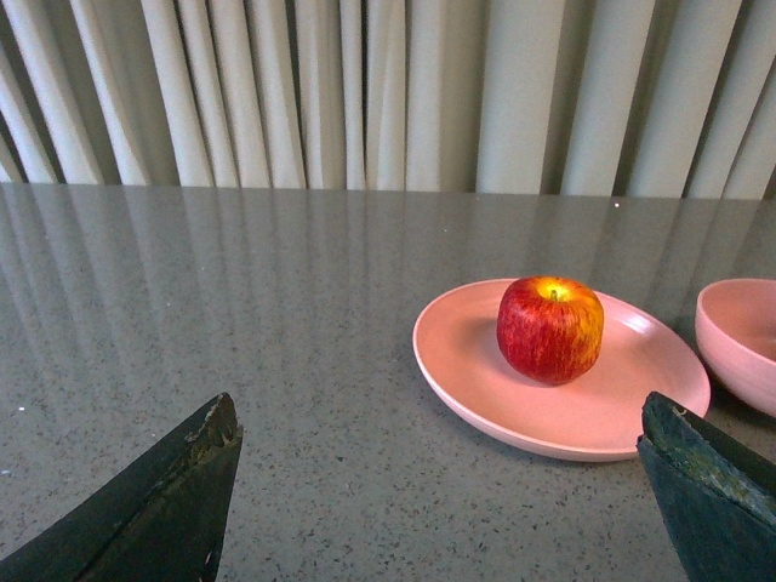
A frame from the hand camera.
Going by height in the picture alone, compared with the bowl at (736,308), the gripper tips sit lower.
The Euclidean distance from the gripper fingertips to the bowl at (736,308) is 37.6 centimeters.
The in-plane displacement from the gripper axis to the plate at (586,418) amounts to 11.9 centimeters to the right and 15.2 centimeters down.
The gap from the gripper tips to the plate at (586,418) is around 24.5 centimeters.
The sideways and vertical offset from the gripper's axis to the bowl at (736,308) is 26.2 centimeters to the right and 12.3 centimeters down.
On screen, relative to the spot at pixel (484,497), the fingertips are higher.
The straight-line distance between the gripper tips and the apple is 22.2 centimeters.
